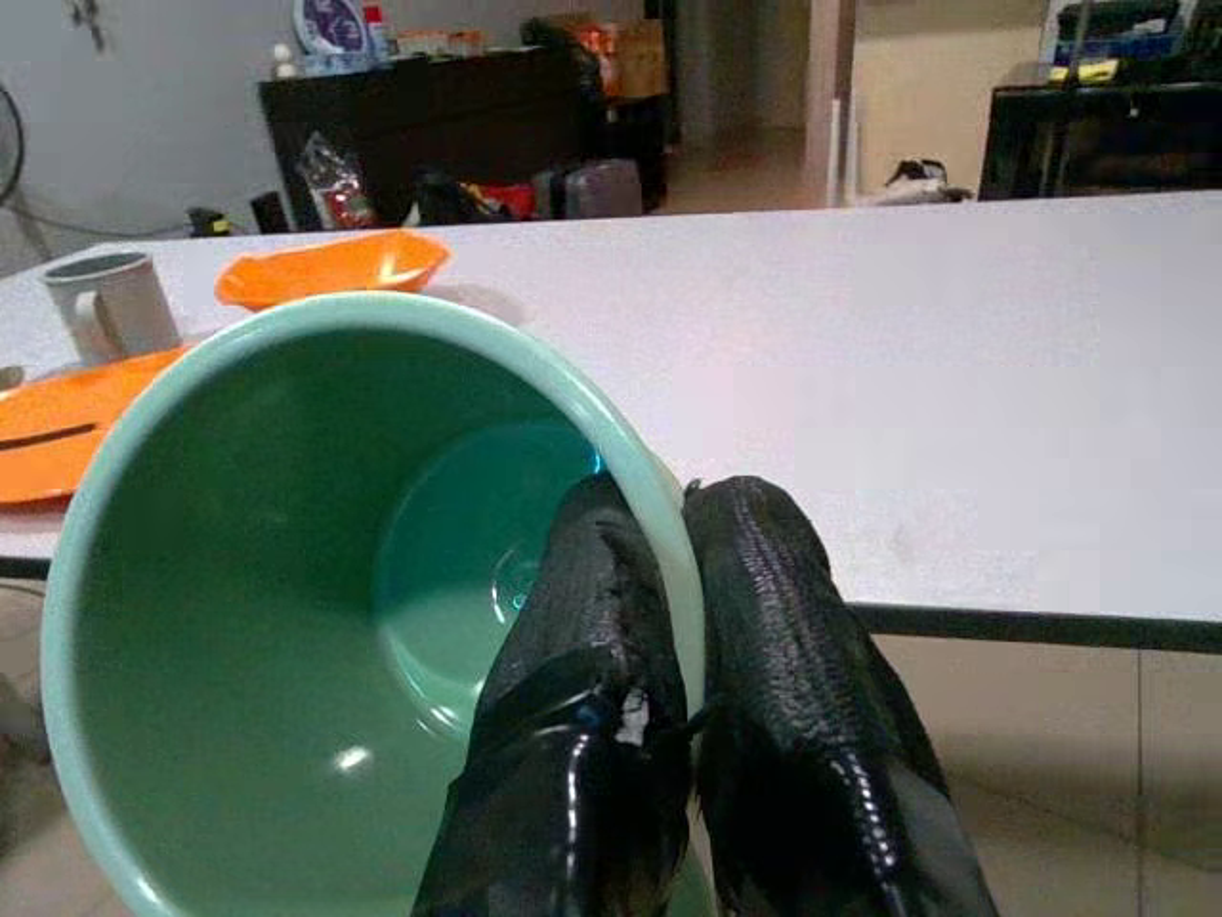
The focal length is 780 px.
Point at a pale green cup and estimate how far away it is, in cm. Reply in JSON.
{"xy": [294, 568], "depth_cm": 12.4}
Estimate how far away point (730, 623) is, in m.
0.066
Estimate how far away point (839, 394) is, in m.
0.434
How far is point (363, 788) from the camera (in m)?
0.117
